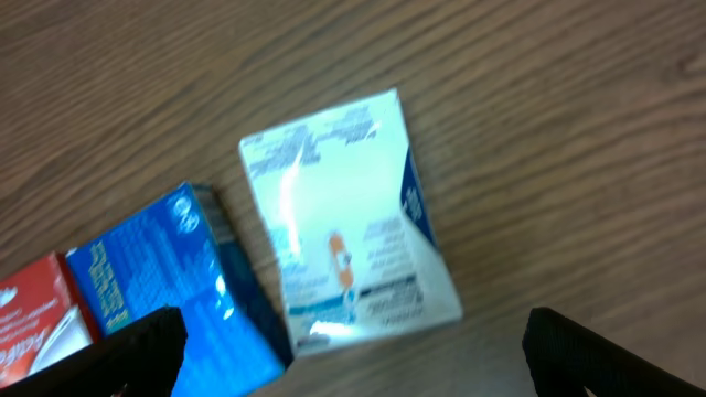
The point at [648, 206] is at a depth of 0.184 metres.
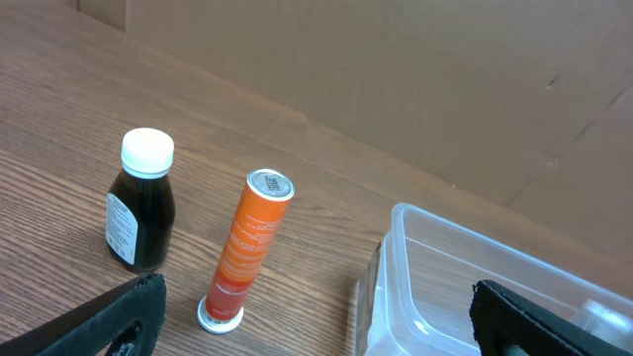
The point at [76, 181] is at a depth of 0.297 metres.
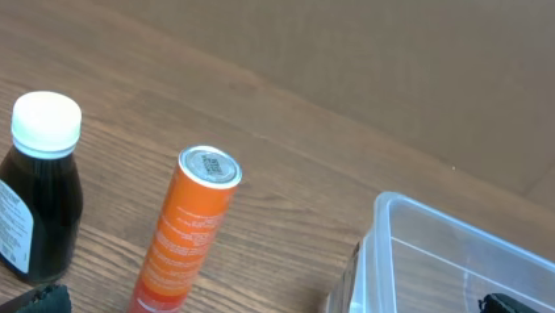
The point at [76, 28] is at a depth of 0.519 metres.
